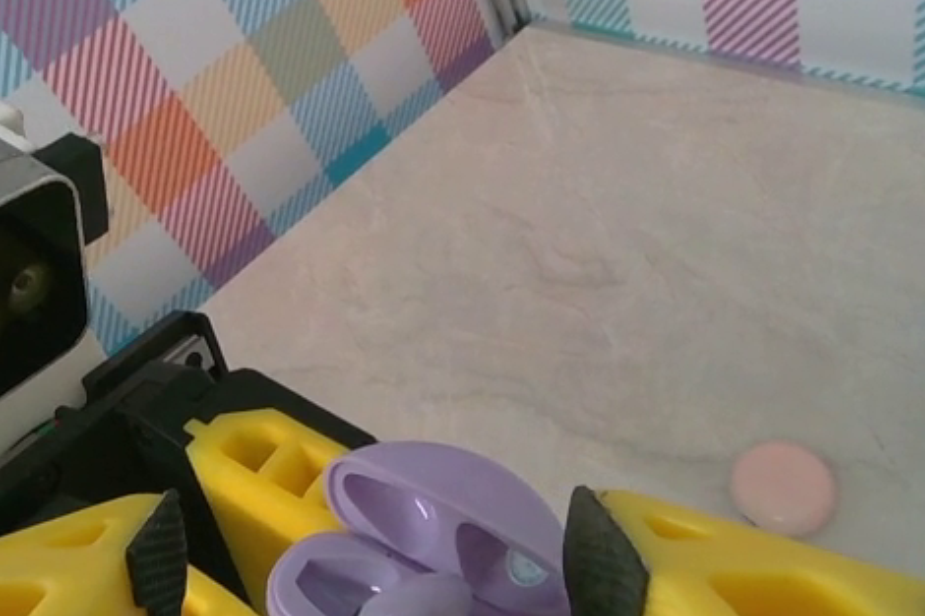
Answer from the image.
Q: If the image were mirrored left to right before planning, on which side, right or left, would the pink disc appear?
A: left
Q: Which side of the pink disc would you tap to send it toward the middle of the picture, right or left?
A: right
